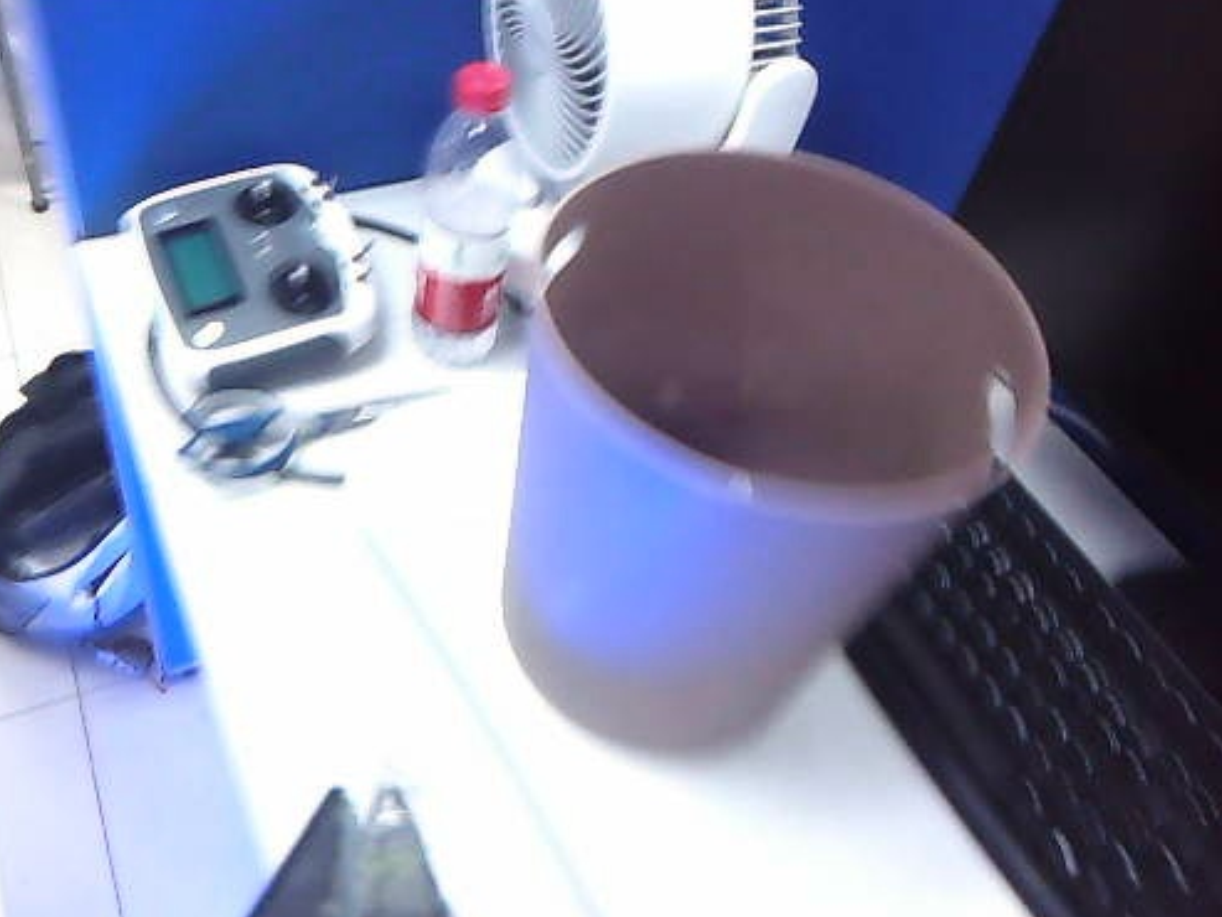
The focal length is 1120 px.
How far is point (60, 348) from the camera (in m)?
1.889
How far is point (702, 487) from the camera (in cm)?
38.7
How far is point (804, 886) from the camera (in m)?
0.549
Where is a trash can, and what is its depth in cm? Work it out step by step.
Position in the image: (774, 343)
Endpoints: (751, 726), (810, 157)
Span in the image = sqrt((810 - 751)**2 + (726 - 157)**2) = 572 px
Physical span ~ 27.6 cm
Distance from the camera = focal length * physical span / span in the image = 1120 * 27.6 / 572 = 54.0 cm
